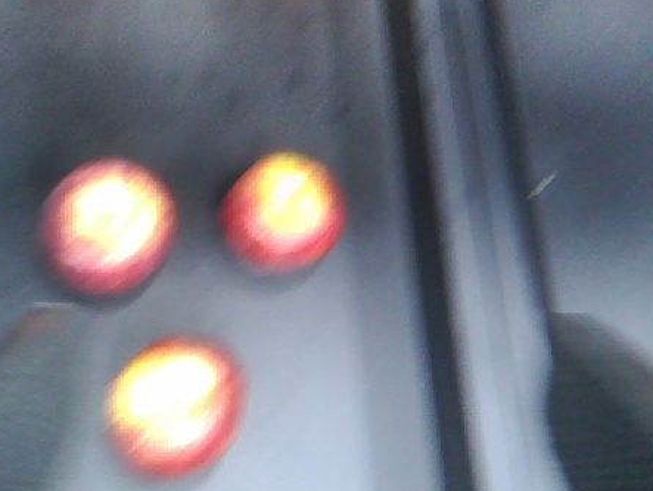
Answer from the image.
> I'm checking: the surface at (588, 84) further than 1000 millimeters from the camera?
No.
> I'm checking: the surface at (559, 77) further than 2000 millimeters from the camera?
No.
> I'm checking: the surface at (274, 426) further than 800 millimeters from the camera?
No.
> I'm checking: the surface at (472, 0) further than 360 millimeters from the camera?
Yes.
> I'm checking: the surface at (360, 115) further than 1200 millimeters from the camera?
No.
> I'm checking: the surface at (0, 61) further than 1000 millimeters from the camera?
No.
